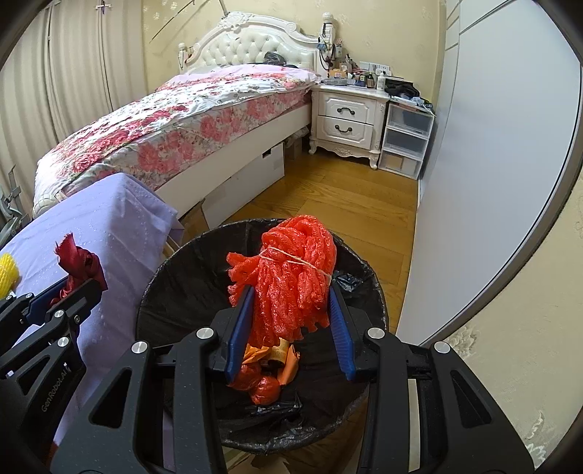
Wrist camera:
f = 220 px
Which of the two, the black-lined trash bin at (182, 277) or the wooden floor at (346, 197), is further from the camera? Answer: The wooden floor
Which lies at the greater depth: the spot at pixel (245, 161) or the spot at pixel (265, 237)? Answer: The spot at pixel (245, 161)
How far back from the lens is the spot at pixel (244, 77)? I need it in centimetres. A rough figure will do. Answer: 118 cm
How far apart are the wooden floor at (346, 197) and the black-lined trash bin at (182, 277) in real space, point to point? I need it in centimetres. A rough figure will do. Answer: 115 cm
